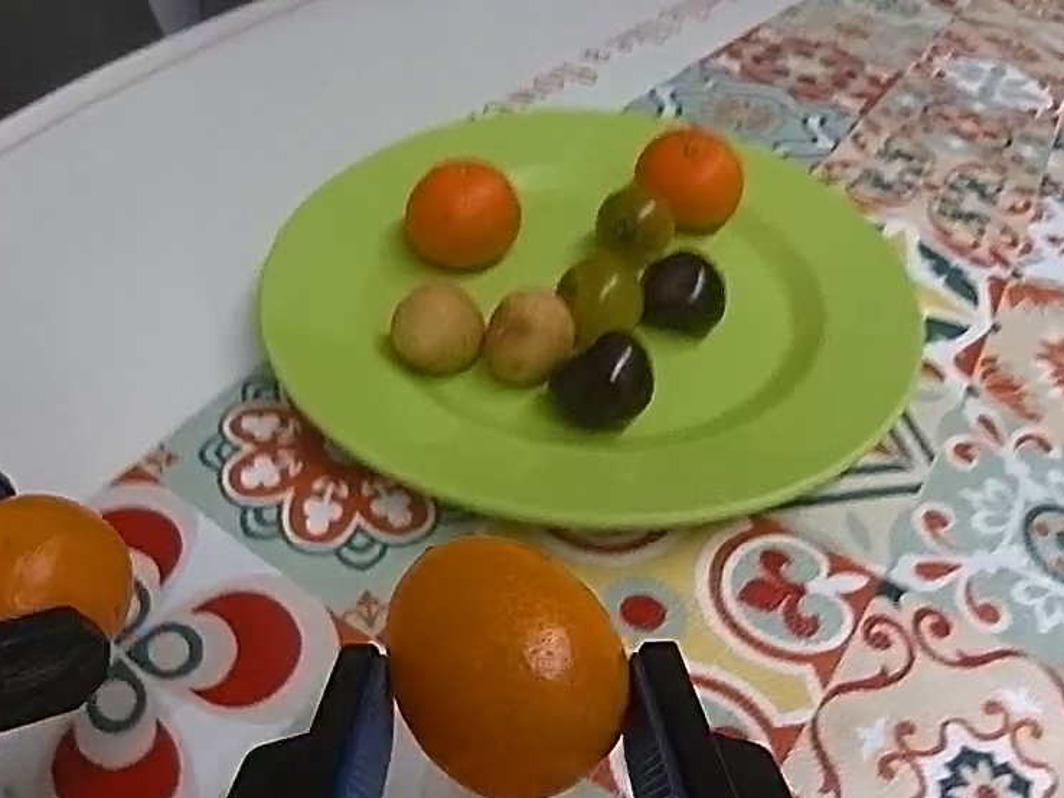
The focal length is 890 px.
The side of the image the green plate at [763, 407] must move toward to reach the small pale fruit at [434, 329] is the left.
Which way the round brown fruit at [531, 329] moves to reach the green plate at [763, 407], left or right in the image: right.
